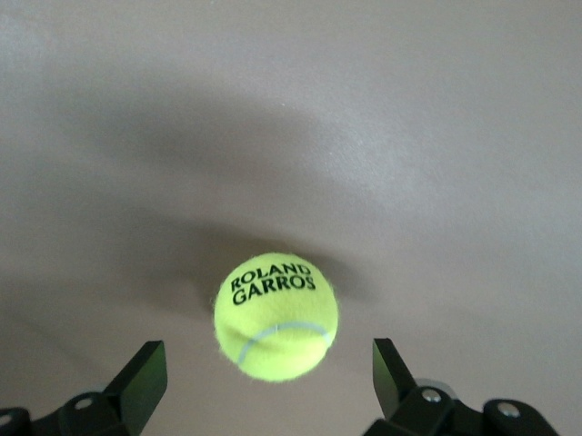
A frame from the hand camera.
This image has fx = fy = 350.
(1) Report the depth value at the spot at (x=552, y=252). Report lengths in m.
Solution: about 0.232 meters
(2) Give the depth of the spot at (x=321, y=199) relative to the camera. Report lengths in m.
Solution: about 0.218 meters
(3) How far is the spot at (x=406, y=350) from where the picture was taken? Report lengths in m.
Solution: about 0.242 meters
